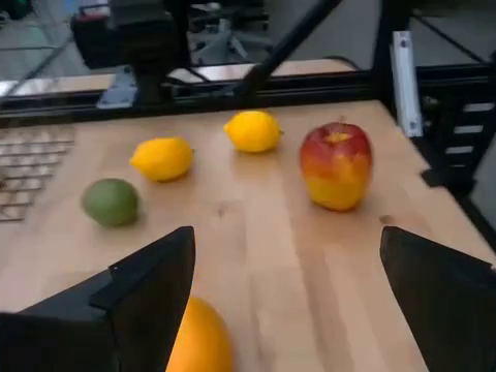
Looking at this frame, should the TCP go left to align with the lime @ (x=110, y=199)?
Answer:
Yes
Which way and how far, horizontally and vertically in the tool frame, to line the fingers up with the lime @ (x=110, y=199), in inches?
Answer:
Left: 6.3 inches, then down: 2.7 inches
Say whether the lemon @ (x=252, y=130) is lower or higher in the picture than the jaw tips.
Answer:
Higher
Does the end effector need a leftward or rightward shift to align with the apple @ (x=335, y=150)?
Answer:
Right
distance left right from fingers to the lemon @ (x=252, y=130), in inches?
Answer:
Left: 0.8 inches
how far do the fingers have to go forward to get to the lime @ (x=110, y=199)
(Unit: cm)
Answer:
21.4 centimetres
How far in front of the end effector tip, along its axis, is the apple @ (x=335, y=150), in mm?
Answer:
211 millimetres
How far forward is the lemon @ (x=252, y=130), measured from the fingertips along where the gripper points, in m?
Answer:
0.320 metres
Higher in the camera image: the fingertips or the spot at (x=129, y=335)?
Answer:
The fingertips
